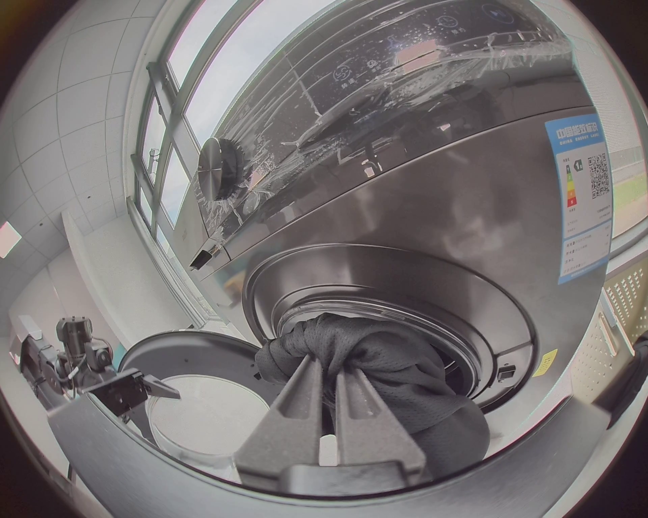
Query: In the actual world, point (463, 313) is how far from point (315, 139)? Reply in plain English.
Result: Point (463, 313) and point (315, 139) are 175 mm apart.
Query: In the actual world, point (167, 269) is how far from point (429, 203)? Reply in plain English.
Result: Point (167, 269) and point (429, 203) are 3691 mm apart.
Query: In the actual world, point (416, 292) is how far from point (452, 215)? Reply in plain English.
Result: Point (416, 292) and point (452, 215) are 72 mm apart.
Query: How far does the camera sit from point (167, 269)? Reply in plain English.
Result: Point (167, 269) sits 2451 mm from the camera.
Query: Distance of point (335, 135) from the lens? Reply in plain English.
Result: The distance from the camera to point (335, 135) is 90 mm.
Query: camera to point (416, 292) longer than camera to point (429, 203)? True or false?
Result: true
Query: For this image, determine the depth of point (315, 139). Reply in plain English.
Result: The z-distance from the camera to point (315, 139) is 94 mm.
